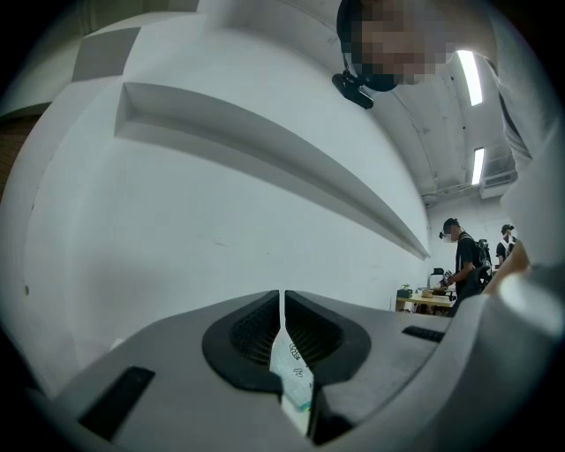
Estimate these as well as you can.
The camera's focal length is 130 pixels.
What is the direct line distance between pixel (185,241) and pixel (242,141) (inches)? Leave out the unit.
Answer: 18.1
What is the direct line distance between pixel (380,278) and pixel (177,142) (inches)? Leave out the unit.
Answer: 60.8
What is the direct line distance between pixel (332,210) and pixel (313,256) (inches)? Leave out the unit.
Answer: 11.4
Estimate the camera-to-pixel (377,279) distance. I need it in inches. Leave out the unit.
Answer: 35.6
